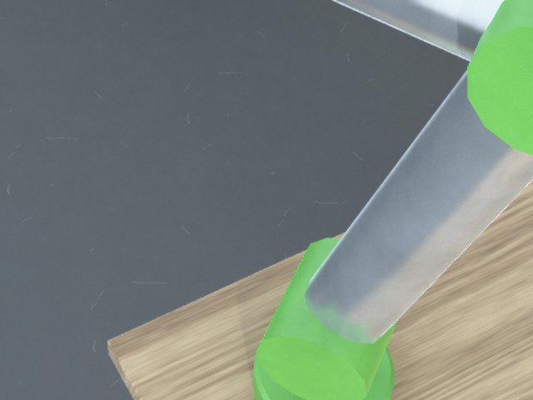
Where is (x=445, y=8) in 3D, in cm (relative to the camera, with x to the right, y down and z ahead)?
(9.8, -10.4, 60.0)

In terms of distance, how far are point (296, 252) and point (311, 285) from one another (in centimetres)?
122.8

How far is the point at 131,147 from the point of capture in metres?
2.238

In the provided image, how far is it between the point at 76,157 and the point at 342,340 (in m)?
1.436

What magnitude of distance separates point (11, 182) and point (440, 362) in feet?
4.356

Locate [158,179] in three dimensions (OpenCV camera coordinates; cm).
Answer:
(-21.5, -4.1, 219.2)

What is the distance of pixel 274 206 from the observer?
7.110 feet

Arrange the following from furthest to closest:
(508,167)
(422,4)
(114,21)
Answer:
1. (114,21)
2. (508,167)
3. (422,4)

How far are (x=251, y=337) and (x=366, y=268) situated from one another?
280 millimetres

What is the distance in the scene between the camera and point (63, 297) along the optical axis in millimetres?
2015

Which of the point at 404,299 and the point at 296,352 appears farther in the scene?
the point at 296,352

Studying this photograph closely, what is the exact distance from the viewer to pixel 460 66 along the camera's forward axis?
2428 mm

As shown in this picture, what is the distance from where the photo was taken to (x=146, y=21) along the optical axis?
2.461m

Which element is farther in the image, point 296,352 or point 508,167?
point 296,352

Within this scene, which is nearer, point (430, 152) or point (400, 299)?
point (430, 152)

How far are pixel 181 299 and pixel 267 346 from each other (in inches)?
45.18

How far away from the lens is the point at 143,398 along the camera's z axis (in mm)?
998

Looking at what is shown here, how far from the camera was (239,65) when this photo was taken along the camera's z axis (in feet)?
7.854

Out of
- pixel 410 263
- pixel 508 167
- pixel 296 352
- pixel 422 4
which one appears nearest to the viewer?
pixel 422 4

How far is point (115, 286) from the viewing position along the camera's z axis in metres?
2.036

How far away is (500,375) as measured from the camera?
1031 millimetres

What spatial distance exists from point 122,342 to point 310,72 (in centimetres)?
143.9

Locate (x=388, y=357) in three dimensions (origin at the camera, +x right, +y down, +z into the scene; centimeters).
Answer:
(11.1, 14.3, 99.7)
